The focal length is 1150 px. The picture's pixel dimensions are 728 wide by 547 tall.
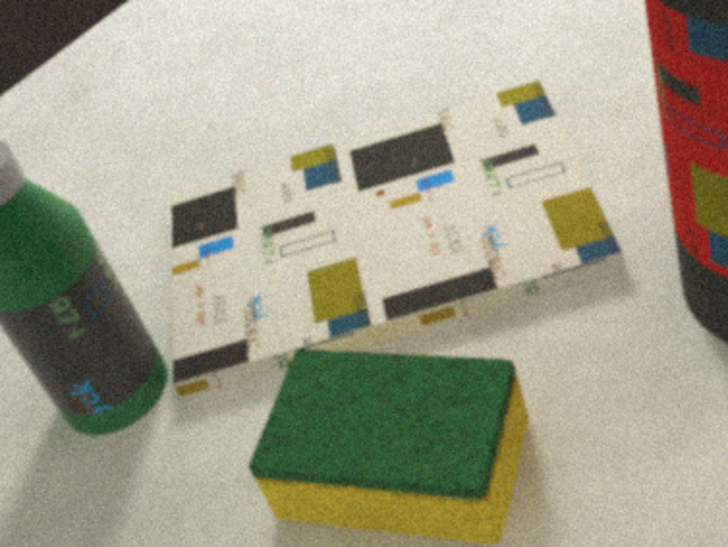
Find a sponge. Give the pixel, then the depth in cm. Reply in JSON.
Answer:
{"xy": [394, 443], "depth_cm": 42.6}

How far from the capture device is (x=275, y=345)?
0.514 metres

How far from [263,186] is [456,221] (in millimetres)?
115

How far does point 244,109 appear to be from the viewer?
2.217 feet

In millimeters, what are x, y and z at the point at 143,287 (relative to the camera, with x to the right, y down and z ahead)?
(-112, 7, 584)

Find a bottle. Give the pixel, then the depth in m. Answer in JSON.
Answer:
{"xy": [53, 292], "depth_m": 0.461}

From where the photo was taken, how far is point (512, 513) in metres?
0.434

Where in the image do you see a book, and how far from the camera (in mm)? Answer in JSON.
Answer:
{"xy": [381, 238], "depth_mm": 546}

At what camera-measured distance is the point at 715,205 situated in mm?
411

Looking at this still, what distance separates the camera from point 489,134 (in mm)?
580

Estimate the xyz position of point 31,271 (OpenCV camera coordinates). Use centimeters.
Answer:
(-13.2, -0.1, 45.2)

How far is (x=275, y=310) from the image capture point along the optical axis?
0.530 metres

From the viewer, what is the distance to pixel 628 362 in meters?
0.469

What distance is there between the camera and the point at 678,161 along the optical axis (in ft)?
1.364
